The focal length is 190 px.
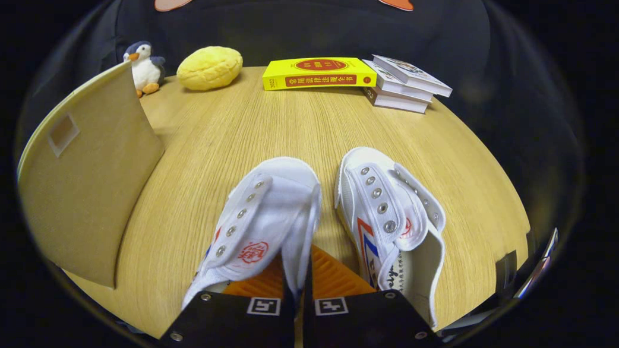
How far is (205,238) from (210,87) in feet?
1.321

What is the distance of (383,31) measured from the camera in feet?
1.527

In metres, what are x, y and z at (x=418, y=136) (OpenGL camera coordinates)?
(0.216, 0.083, -0.335)

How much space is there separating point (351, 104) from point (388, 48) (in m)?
0.424

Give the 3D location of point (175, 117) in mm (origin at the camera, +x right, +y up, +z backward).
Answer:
(-268, 129, -310)

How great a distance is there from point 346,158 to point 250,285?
0.173 metres

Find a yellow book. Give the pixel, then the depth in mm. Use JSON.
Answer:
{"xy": [318, 73], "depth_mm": 375}

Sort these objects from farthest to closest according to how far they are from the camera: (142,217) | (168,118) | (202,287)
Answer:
1. (168,118)
2. (142,217)
3. (202,287)

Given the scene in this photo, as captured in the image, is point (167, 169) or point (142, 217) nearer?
point (142, 217)

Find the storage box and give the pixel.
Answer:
(89, 179)

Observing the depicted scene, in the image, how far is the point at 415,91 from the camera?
0.385 metres

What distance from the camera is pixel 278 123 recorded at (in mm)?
310

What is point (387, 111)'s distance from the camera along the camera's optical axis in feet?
1.273

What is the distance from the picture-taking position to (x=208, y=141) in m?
0.267

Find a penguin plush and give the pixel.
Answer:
[145, 67]

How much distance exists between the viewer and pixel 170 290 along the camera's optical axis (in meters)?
0.119

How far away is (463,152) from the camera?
32.2 centimetres

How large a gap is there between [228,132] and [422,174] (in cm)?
31.1

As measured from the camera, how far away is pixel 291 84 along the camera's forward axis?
393 mm

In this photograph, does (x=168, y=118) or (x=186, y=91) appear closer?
(x=168, y=118)

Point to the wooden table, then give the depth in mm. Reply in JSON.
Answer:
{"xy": [245, 125], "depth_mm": 302}

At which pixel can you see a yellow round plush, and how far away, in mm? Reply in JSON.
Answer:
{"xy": [210, 67], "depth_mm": 334}
